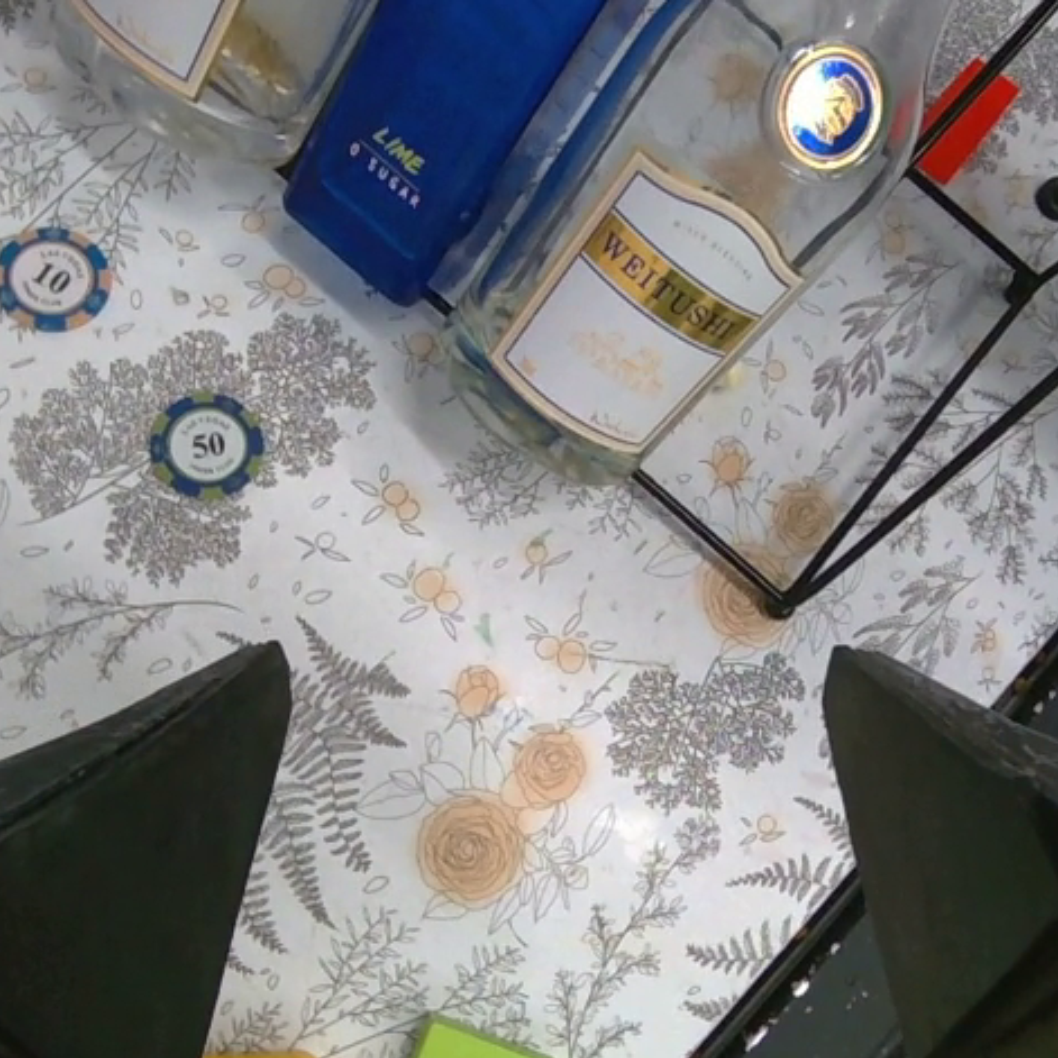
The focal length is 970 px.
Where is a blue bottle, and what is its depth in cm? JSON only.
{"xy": [454, 66], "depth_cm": 29.7}
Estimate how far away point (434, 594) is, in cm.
36.6
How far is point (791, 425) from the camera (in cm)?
41.0
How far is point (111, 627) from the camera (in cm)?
33.9
